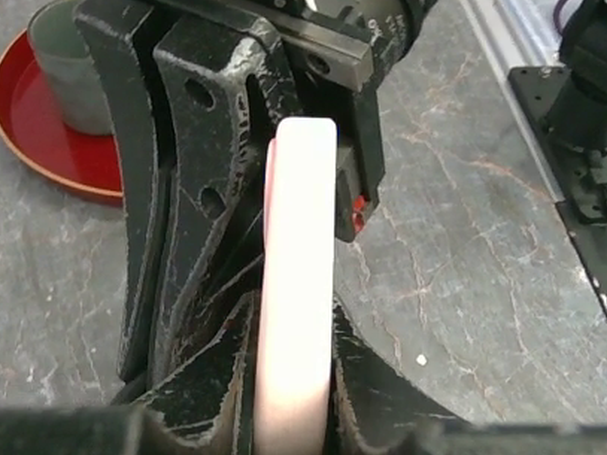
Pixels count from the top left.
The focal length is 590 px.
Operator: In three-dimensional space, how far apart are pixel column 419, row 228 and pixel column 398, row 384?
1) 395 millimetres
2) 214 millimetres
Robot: 1
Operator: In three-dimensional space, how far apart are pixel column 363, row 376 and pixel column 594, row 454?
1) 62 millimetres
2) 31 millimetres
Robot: 1
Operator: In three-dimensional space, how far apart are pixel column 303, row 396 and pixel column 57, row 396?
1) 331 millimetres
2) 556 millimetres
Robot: 1
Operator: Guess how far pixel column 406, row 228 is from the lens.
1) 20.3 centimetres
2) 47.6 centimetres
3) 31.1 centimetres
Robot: 2
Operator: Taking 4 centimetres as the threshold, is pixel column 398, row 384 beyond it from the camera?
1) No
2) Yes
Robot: 2
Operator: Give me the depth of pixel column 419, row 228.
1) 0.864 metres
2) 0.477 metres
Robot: 2
